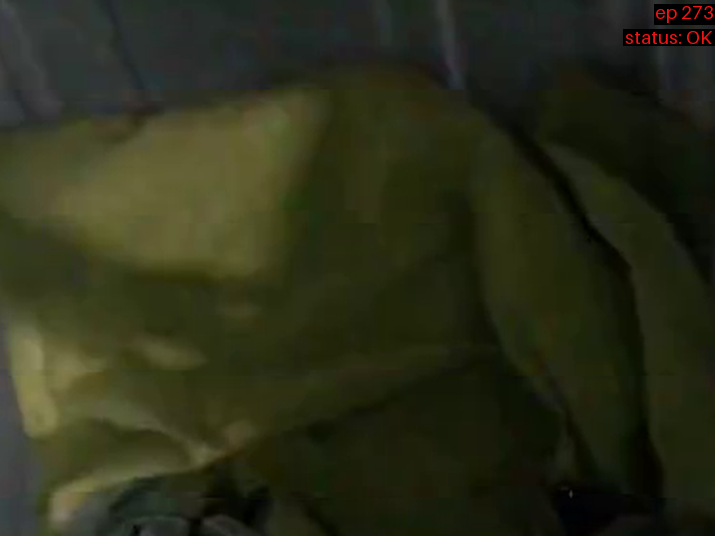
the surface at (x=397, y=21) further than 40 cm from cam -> No.
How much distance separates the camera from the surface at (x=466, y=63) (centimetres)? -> 18.1 cm.
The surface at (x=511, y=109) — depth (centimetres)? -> 18.3 cm.
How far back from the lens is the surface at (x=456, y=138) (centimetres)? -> 17.6 cm.
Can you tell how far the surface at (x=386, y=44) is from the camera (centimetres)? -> 18.5 cm.
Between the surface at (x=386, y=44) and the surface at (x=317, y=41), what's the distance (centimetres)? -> 2.0 cm.
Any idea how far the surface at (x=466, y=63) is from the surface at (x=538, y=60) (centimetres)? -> 2.0 cm.
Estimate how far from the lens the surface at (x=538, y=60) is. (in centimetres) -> 17.8 cm.
